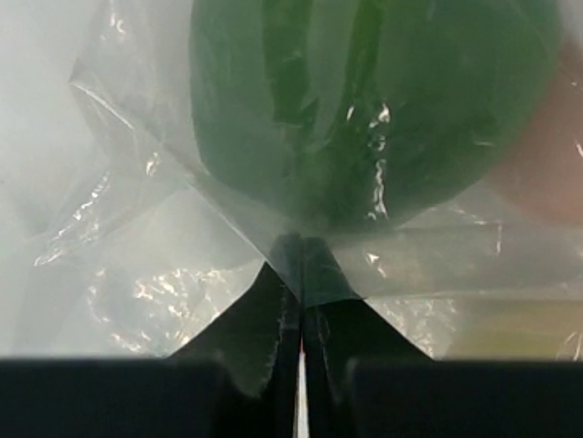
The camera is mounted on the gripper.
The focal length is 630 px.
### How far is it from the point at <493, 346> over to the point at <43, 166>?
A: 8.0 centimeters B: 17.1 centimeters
B

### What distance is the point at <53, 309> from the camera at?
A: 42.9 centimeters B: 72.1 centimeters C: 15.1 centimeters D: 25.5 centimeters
D

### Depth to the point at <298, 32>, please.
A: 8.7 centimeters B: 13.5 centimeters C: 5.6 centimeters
B

